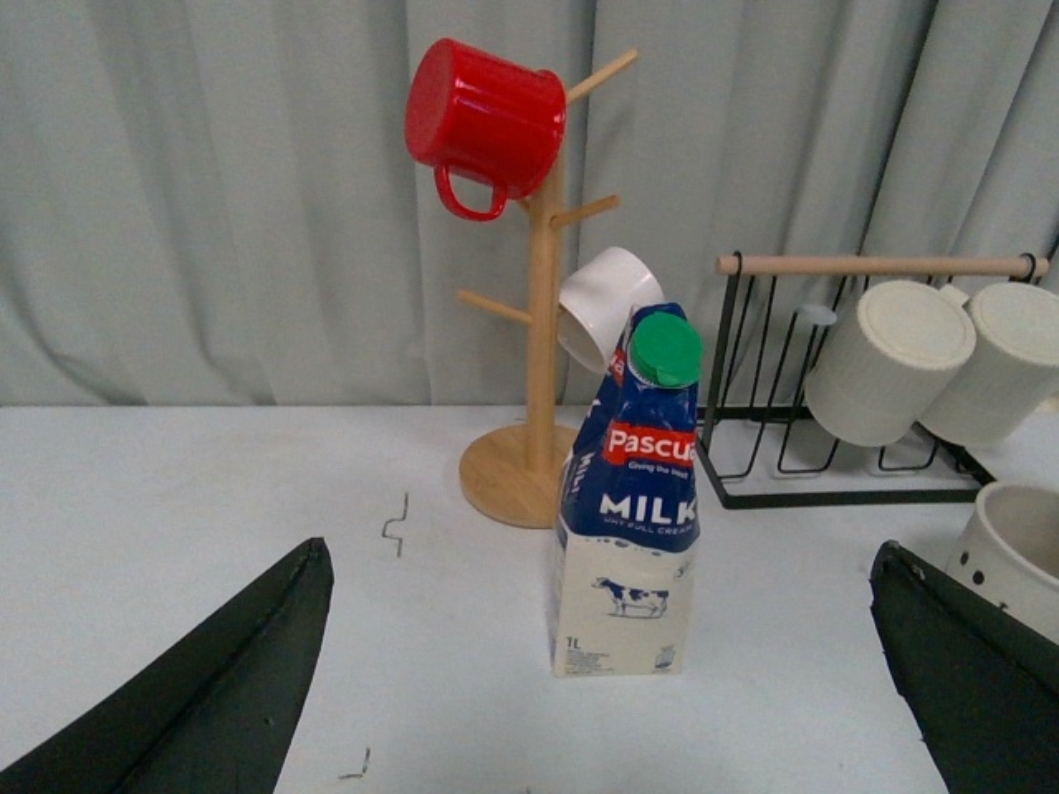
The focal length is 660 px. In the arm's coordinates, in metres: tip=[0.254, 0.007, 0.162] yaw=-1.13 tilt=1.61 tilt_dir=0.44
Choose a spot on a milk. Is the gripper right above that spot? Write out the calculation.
Milk: pixel (627, 515)
Where the gripper would land: below the image
Gap right in the image ≈ 0.041 m
Gap up in the image ≈ 0.161 m
Image right, in the arm's axes = (cos(yaw), sin(yaw)) = (cos(-1.13), sin(-1.13)) = (0.427, -0.904)
Image up, in the arm's axes = (-sin(yaw), cos(yaw)) = (0.904, 0.427)
Move = gap right × image right + gap up × image up = 0.041 × (0.427, -0.904) + 0.161 × (0.904, 0.427) = (0.163, 0.032) m
Target = tip + move = (0.254, 0.007) + (0.163, 0.032) = (0.417, 0.039) m
Distance to move = √(0.163² + 0.032²) = 0.166 m
Lined up (within 0.02 m)? 0.166 ≥ 0.02, so no
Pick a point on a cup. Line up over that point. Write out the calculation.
Cup: pixel (1013, 554)
Where the gripper would land: below the image
Gap right in the image ≈ 0.255 m
Gap up in the image ≈ 0.189 m
Image right, in the arm's axes = (cos(yaw), sin(yaw)) = (cos(-1.13), sin(-1.13)) = (0.427, -0.904)
Image up, in the arm's axes = (-sin(yaw), cos(yaw)) = (0.904, 0.427)
Move = gap right × image right + gap up × image up = 0.255 × (0.427, -0.904) + 0.189 × (0.904, 0.427) = (0.280, -0.150) m
Target = tip + move = (0.254, 0.007) + (0.280, -0.150) = (0.534, -0.143) m
Distance to move = √(0.280² + (-0.150)²) = 0.318 m
Lined up before the move (within 0.02 m)? 0.318 ≥ 0.02, so no
